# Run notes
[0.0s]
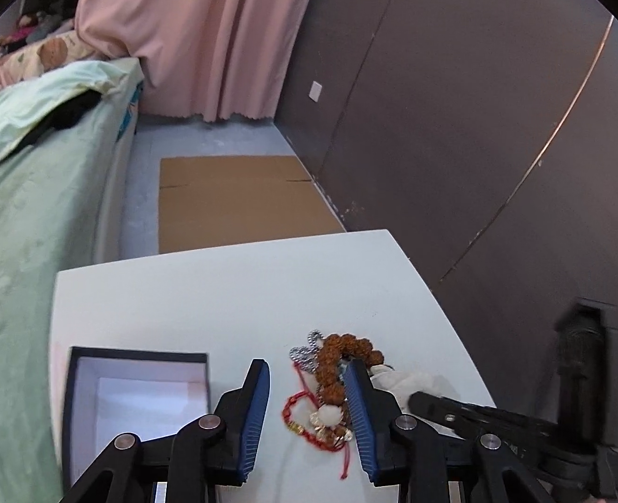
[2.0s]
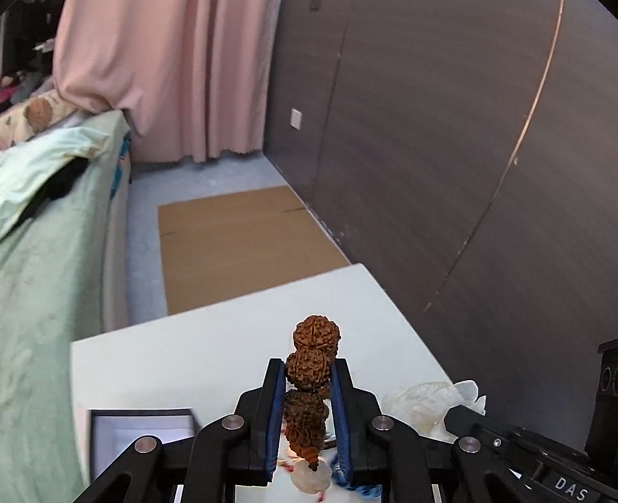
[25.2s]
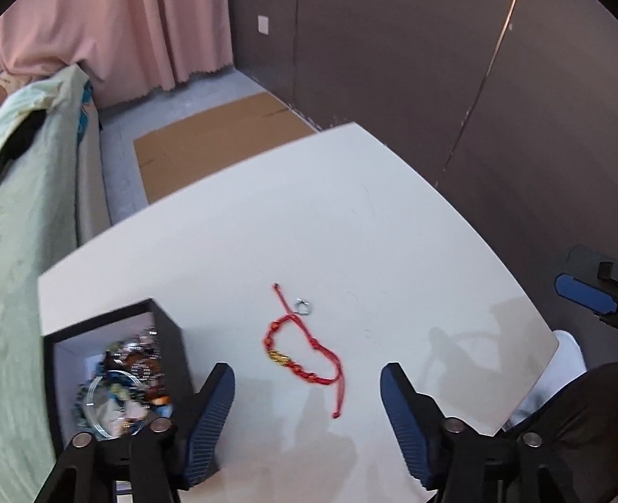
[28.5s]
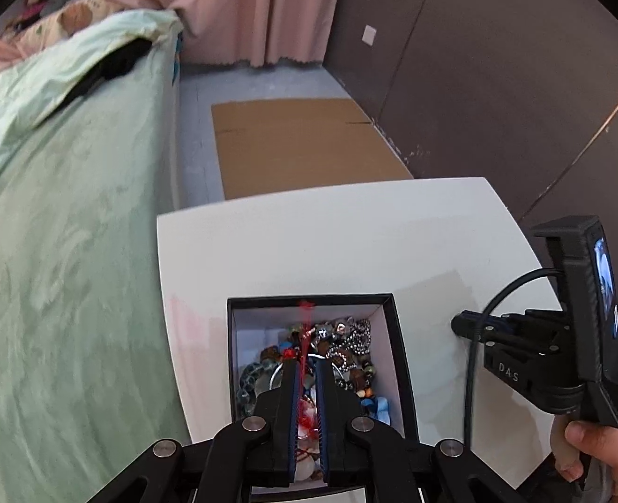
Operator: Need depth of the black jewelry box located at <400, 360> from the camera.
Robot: 6.3 inches
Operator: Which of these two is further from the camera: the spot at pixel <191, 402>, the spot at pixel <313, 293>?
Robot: the spot at pixel <313, 293>
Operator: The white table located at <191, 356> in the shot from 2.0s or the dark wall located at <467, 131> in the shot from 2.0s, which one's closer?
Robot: the white table
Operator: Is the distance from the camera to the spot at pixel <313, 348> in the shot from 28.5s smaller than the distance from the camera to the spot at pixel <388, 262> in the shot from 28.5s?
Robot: yep
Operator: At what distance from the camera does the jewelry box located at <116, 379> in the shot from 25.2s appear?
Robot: 6.1 inches
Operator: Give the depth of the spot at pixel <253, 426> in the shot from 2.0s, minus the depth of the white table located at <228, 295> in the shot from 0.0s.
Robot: -8.0 inches
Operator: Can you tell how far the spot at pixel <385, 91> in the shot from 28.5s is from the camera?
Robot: 42.0 inches
